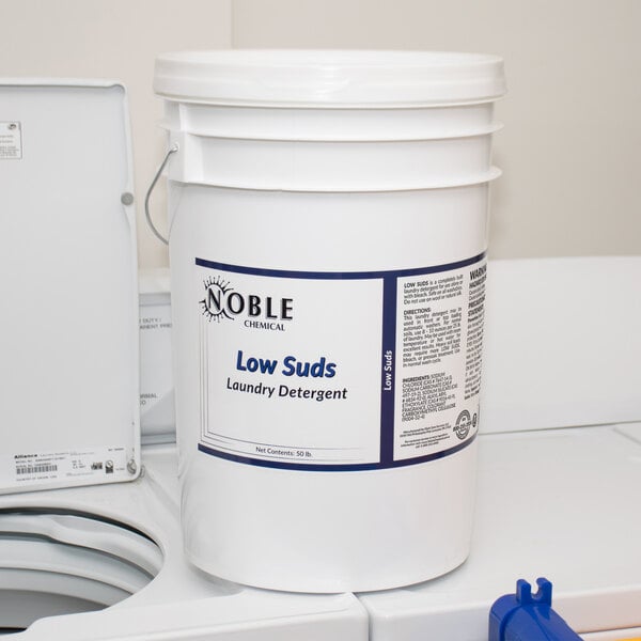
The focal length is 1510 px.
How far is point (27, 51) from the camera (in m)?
1.823
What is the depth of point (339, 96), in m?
1.290
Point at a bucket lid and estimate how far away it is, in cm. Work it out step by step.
Location: (327, 78)
Edge pixels: (157, 78), (503, 78)
Apparent size = 503 - 157 = 346 px
True size: about 30.0 cm
Depth = focal length * true size / apparent size = 1510 * 30.0 / 346 = 130.9 cm
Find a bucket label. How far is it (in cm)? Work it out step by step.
Location: (339, 363)
Edge pixels: (200, 370), (480, 359)
Apparent size = sqrt((480 - 200)^2 + (370 - 359)^2) = 280 px
True size: about 25.5 cm
Depth = focal length * true size / apparent size = 1510 * 25.5 / 280 = 137.5 cm
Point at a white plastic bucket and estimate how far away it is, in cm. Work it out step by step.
Location: (326, 311)
Edge pixels: (326, 589), (330, 55)
Apparent size = sqrt((330 - 326)^2 + (589 - 55)^2) = 534 px
True size: about 48.5 cm
Depth = focal length * true size / apparent size = 1510 * 48.5 / 534 = 137.1 cm
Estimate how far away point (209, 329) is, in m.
1.390
